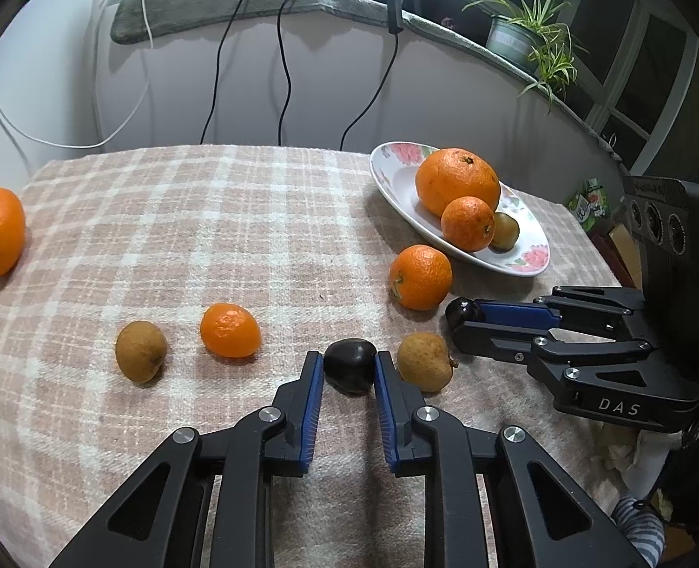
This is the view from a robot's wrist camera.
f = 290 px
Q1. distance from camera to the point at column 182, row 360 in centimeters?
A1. ~11.3 cm.

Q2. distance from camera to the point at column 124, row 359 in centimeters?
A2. ~8.9 cm.

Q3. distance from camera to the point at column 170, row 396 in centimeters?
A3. ~10.0 cm.

